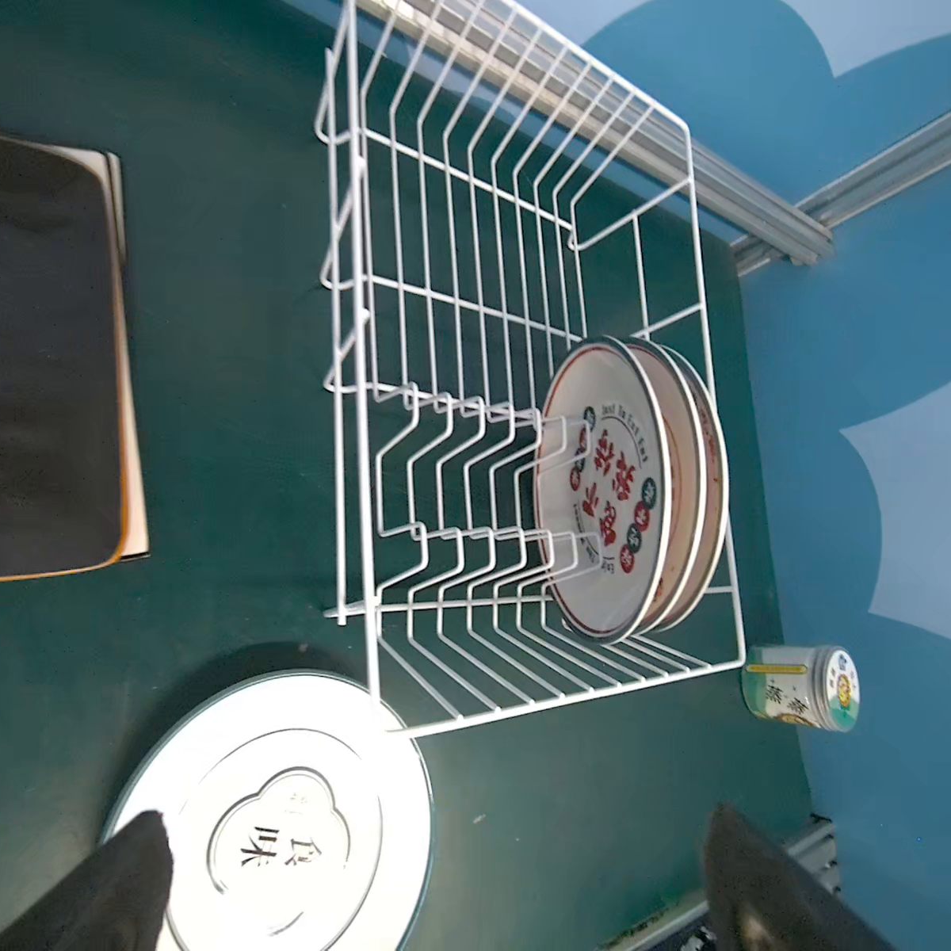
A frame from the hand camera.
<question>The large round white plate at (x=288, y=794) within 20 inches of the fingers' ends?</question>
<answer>Yes</answer>
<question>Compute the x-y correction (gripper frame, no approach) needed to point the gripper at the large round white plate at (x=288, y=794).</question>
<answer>3.4 inches left; 7.7 inches down</answer>
